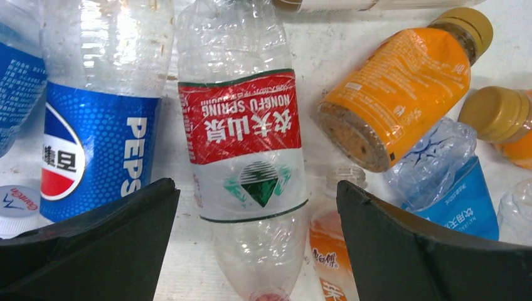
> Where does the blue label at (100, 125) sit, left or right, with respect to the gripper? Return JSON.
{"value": "left"}
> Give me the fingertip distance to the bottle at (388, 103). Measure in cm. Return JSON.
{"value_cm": 8.8}
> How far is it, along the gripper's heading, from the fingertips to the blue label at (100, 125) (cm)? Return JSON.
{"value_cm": 1.4}
